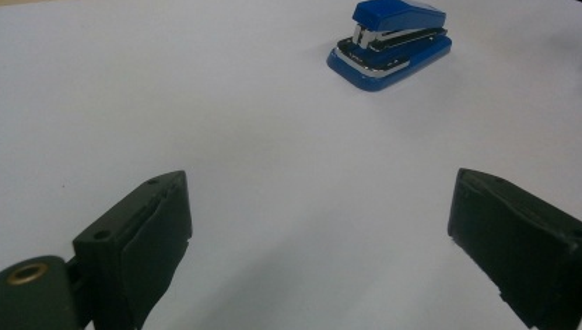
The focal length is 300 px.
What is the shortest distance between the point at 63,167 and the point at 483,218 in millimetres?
203

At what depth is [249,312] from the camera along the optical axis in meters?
0.133

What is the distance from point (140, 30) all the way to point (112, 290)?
27.6cm

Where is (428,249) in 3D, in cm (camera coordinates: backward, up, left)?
(-16.2, -4.5, -7.4)

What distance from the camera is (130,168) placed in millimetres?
175

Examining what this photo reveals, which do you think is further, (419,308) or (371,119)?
(371,119)

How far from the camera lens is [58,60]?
0.231 meters

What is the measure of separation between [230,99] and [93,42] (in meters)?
0.135

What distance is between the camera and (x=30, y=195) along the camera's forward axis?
0.158 metres

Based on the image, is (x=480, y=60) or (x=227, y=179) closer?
(x=227, y=179)

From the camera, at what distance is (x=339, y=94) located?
9.54 inches

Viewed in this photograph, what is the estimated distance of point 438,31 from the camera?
28.6cm

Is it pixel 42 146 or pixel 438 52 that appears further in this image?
pixel 438 52

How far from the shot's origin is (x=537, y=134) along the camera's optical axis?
0.237 m

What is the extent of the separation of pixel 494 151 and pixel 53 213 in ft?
0.912

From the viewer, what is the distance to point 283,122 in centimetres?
21.5

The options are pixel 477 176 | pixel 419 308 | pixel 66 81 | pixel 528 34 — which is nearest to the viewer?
pixel 477 176

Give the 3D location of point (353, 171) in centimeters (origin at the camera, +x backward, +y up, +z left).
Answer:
(-19.3, -0.4, -3.9)

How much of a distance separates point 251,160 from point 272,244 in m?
0.057

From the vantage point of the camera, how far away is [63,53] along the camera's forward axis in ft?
0.778

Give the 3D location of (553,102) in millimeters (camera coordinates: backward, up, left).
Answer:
(-270, 56, -234)

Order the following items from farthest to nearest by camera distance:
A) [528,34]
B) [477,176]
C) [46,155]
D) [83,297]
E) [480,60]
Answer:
[528,34]
[480,60]
[46,155]
[477,176]
[83,297]

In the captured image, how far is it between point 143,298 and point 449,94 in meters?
0.272
